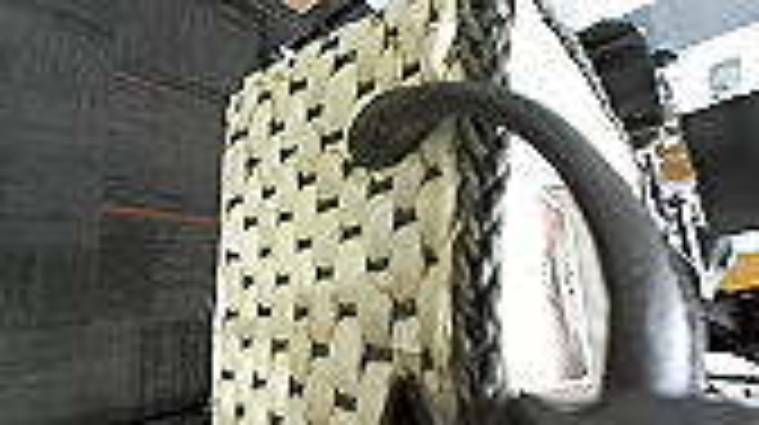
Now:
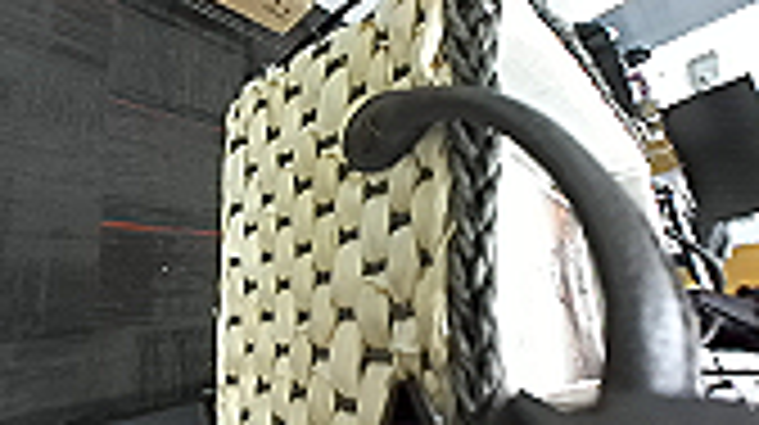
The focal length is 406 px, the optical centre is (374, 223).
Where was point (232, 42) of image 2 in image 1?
[247, 18]
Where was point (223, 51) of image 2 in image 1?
[237, 27]
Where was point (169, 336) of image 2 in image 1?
[169, 329]
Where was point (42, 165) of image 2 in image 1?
[41, 142]
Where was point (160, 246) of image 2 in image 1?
[163, 233]
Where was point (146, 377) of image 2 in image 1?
[145, 370]
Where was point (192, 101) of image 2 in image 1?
[201, 79]
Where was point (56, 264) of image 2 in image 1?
[54, 250]
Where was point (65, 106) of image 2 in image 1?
[67, 78]
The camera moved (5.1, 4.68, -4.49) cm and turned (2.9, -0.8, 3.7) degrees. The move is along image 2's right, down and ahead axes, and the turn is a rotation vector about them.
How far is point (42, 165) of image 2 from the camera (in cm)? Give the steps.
Match in image 1: (41, 142)
Lens distortion: small
Without the rotation = (41, 142) rotated by (-2.9, 0.8, -3.7) degrees = (49, 185)
Parallax in y = 185 - 165 = 20 px
Pixels from centre = 185 - 223 = -38 px
Depth = (focal length · move down - pixels from centre · move ahead) / parallax = (406 · 4.68 - (-38) · (-4.49)) / 20 = (1900.08 - 170.62) / 20 = 1729.46 / 20 = 86.5 cm
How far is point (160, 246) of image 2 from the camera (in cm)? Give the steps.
Match in image 1: (163, 233)
Lens distortion: small
Without the rotation = (163, 233) rotated by (-2.9, 0.8, -3.7) degrees = (171, 267)
Parallax in y = 267 - 246 = 21 px
Pixels from centre = 267 - 223 = 44 px
Depth = (focal length · move down - pixels from centre · move ahead) / parallax = (406 · 4.68 - 44 · (-4.49)) / 21 = (1900.08 - (-197.56)) / 21 = 2097.64 / 21 = 99.9 cm
